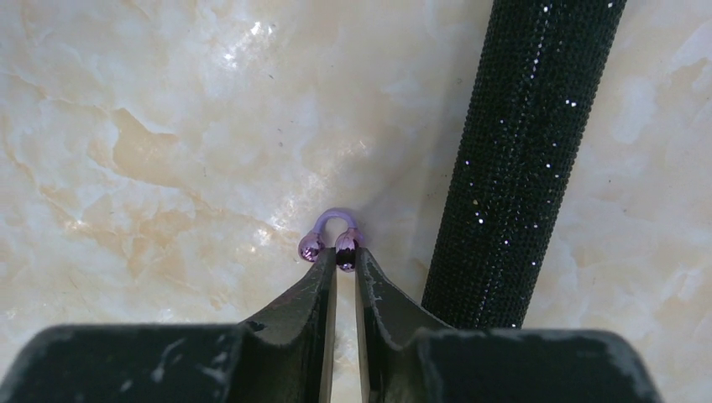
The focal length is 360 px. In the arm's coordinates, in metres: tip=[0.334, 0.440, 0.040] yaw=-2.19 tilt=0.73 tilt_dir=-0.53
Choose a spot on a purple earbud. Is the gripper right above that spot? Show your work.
Purple earbud: at (349, 239)
Spot straight below the gripper: (347, 252)
Offset right in the picture ≈ 0.001 m
Offset up in the picture ≈ 0.004 m
Picture right, in the arm's axes = (cos(yaw), sin(yaw)) = (cos(-2.19), sin(-2.19)) = (-0.580, -0.814)
Picture up, in the arm's axes = (-sin(yaw), cos(yaw)) = (0.814, -0.580)
Move = offset right * picture right + offset up * picture up = 0.001 * (-0.580, -0.814) + 0.004 * (0.814, -0.580) = (0.003, -0.003) m
Goal = tip + move = (0.334, 0.440) + (0.003, -0.003) = (0.337, 0.437) m
Length of the move = sqrt(0.003^2 + (-0.003)^2) = 0.004 m
Lined up (within 0.02 m)? 0.004 < 0.02, so yes
